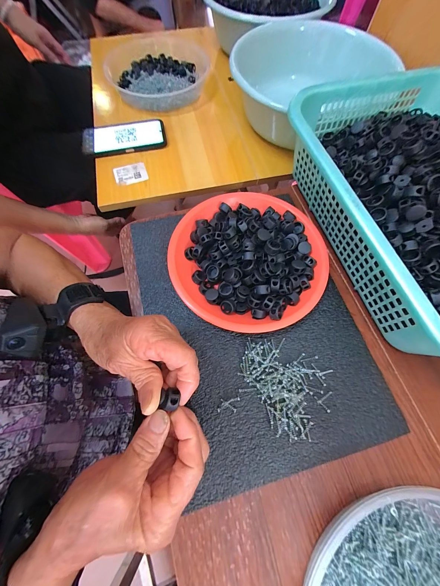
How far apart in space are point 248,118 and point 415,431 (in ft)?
1.83

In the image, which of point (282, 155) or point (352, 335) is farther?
point (282, 155)

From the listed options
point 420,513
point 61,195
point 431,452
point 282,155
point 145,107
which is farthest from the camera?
point 61,195

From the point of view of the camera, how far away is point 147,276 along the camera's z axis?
0.950 feet

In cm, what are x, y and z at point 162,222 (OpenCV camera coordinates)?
(-8.4, -10.2, 31.9)

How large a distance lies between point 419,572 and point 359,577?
0.162ft

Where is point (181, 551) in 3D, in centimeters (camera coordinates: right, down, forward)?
(-3.5, 23.8, 20.3)

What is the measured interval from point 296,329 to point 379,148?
24.8cm

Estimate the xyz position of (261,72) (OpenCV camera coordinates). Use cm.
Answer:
(10.0, -53.0, 53.0)

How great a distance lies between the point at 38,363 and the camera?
9.20 inches

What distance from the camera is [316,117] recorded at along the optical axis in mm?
329

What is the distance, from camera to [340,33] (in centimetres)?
43.2

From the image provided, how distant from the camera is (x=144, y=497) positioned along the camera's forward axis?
0.15m

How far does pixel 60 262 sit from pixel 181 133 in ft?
1.32

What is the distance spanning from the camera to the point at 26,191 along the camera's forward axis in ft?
1.85

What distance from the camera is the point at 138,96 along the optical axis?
1.469 feet

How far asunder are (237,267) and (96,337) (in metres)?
0.16

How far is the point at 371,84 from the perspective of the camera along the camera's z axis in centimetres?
31.6

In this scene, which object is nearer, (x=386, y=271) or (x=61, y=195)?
(x=386, y=271)

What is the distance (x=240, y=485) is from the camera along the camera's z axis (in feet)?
0.70

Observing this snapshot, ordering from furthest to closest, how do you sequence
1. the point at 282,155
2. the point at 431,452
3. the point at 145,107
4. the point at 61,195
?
the point at 61,195 > the point at 145,107 > the point at 282,155 > the point at 431,452

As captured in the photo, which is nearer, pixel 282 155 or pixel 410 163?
pixel 410 163

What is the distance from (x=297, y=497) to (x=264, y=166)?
51.7 centimetres
